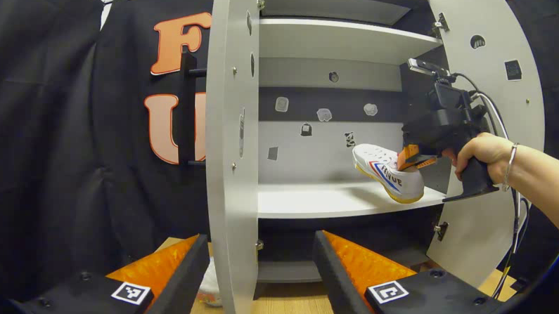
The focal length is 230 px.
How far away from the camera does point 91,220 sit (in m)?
0.707

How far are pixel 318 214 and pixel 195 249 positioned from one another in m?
0.355

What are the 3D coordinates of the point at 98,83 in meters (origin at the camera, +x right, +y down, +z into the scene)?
(-0.840, -0.364, 0.736)

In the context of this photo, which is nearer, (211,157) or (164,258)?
(164,258)

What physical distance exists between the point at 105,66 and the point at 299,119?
0.953 metres

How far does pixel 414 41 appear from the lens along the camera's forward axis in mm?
443

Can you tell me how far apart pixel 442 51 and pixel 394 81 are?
0.905ft

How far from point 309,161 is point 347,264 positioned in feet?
2.090

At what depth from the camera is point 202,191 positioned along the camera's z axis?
0.883 m

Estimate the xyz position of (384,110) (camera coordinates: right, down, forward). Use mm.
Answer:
(376, -176, 723)

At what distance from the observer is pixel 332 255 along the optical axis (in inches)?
5.01

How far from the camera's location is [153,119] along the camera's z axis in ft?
2.682

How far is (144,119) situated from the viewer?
821 mm

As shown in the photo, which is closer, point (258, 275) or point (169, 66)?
point (258, 275)

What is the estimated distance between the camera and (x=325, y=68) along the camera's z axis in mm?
688

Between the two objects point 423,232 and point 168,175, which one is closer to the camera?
point 423,232

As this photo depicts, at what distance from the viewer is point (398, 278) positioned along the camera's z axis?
90 mm

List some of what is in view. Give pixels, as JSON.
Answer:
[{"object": "held shoe", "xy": [388, 173]}]
